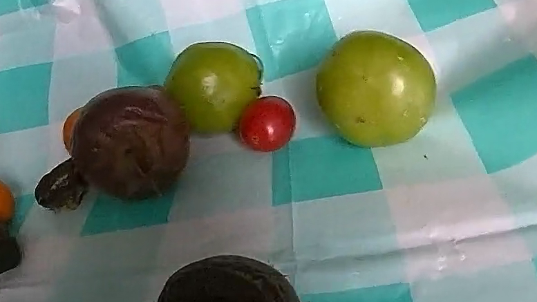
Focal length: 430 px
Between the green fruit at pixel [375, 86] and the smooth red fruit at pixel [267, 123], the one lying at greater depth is the smooth red fruit.
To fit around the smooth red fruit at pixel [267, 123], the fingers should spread 3.1 centimetres.
